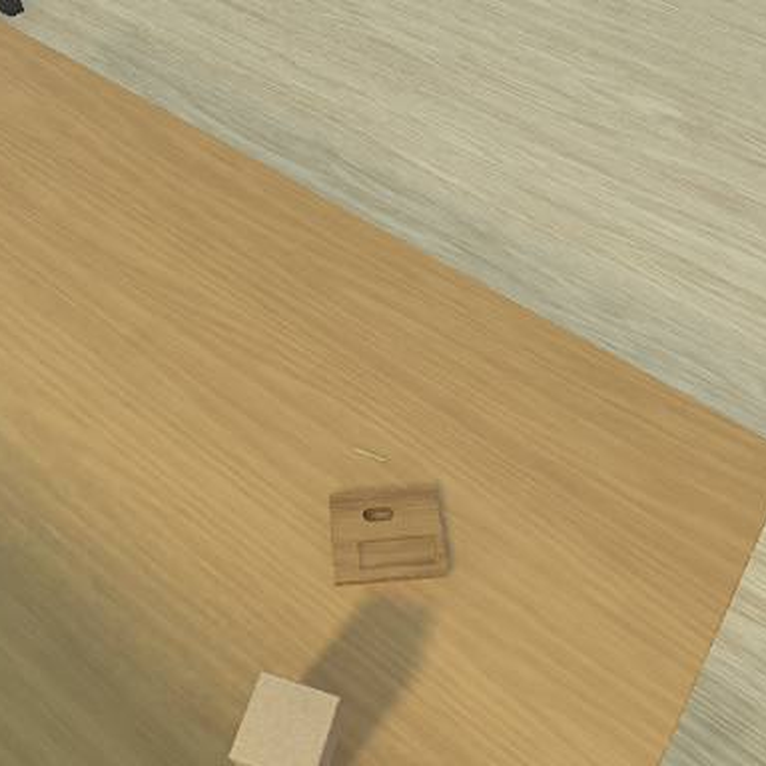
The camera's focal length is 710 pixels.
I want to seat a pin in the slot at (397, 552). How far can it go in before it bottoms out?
Around 0.4 centimeters.
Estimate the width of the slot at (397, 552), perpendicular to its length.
Around 2.4 centimeters.
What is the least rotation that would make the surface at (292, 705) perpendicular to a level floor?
Around 90°.
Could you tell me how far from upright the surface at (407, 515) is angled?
Around 90°.
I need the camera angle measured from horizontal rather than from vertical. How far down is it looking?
Around 54°.
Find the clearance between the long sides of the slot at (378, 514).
Around 1.3 centimeters.
